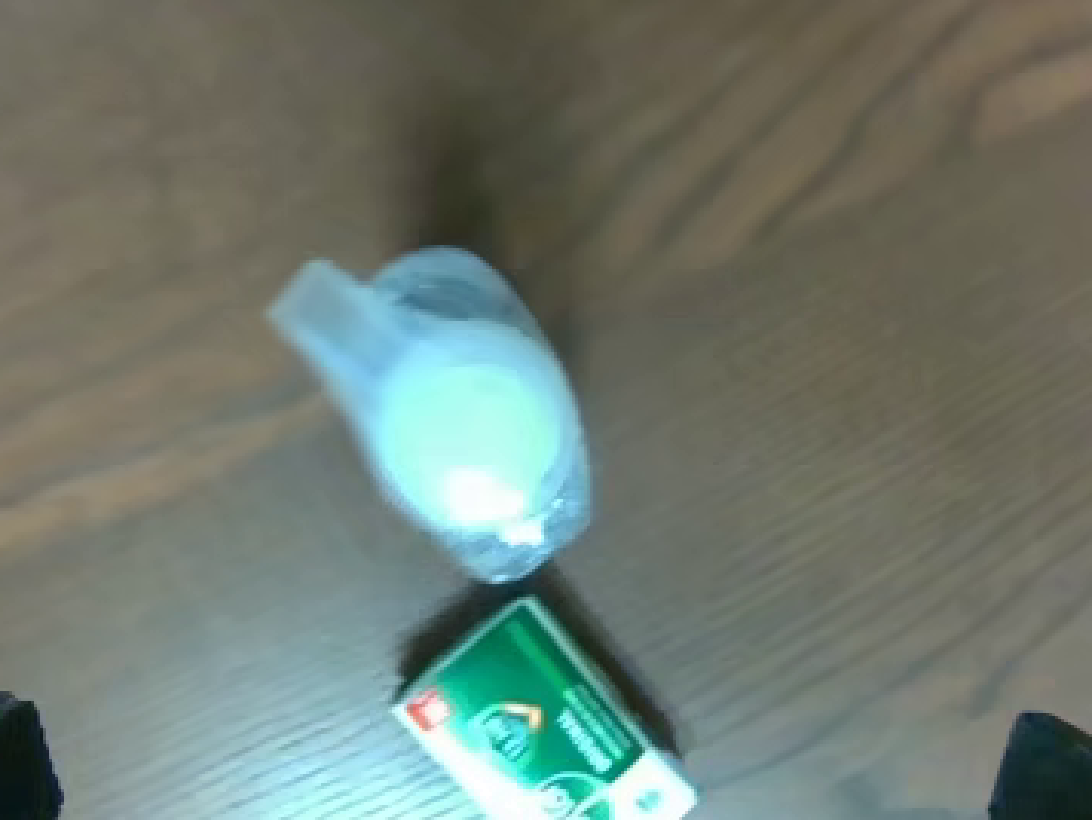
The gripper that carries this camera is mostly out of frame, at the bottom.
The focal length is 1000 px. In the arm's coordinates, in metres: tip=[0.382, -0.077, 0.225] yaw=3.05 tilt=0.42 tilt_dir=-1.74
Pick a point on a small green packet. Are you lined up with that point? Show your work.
Small green packet: pixel (512, 714)
Where the gripper would land: (488, 520)
Offset right in the image ≈ 0.007 m
Offset up in the image ≈ -0.057 m
Image right, in the arm's axes = (cos(yaw), sin(yaw)) = (cos(3.05), sin(3.05)) = (-0.996, 0.091)
Image up, in the arm's axes = (-sin(yaw), cos(yaw)) = (-0.091, -0.996)
Move = offset right × image right + offset up × image up = 0.007 × (-0.996, 0.091) + (-0.057) × (-0.091, -0.996) = (-0.002, 0.057) m
Target = tip + move = (0.382, -0.077) + (-0.002, 0.057) = (0.380, -0.020) m
Length of the move = √((-0.002)² + 0.057²) = 0.057 m
Lined up (within 0.02 m)? 0.057 ≥ 0.02, so no
